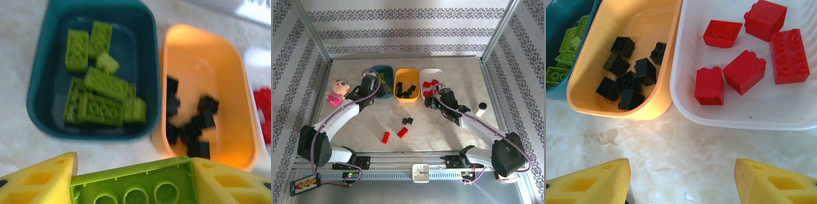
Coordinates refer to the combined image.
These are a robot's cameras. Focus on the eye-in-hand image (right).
Question: How far are the gripper fingertips from the white tub at (783, 106)? Reply in plain English.
Answer: The gap from the gripper tips to the white tub at (783, 106) is around 6.4 inches.

